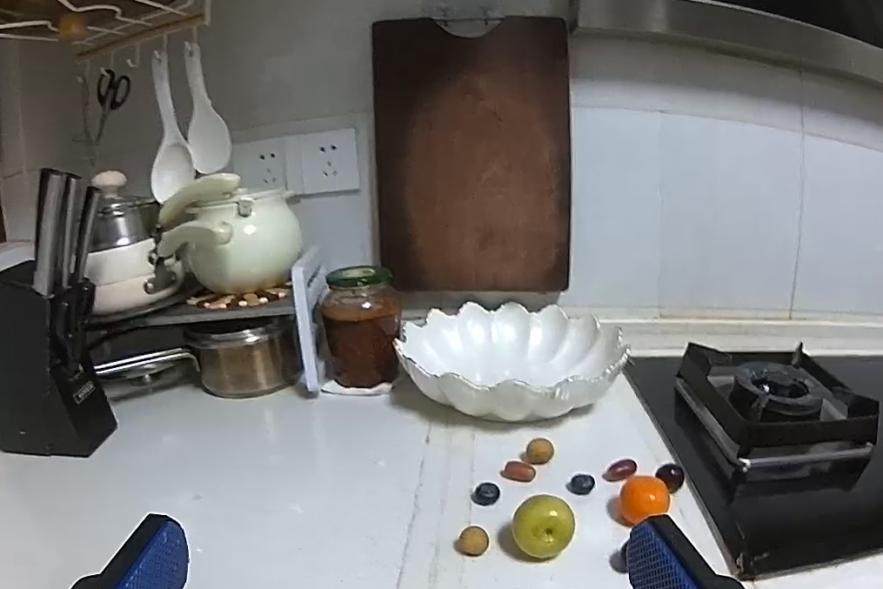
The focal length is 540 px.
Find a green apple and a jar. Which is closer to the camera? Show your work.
Green apple: pixel (541, 526), depth: about 36.9 cm
Jar: pixel (362, 306), depth: about 64.9 cm
Comparison: 36.9 < 64.9
Closer: green apple
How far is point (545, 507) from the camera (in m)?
0.376
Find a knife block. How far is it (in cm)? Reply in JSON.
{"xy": [48, 400], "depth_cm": 51.7}
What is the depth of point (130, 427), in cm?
62.3
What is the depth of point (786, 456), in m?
0.439
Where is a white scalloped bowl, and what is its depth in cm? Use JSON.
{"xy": [511, 365], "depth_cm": 72.0}
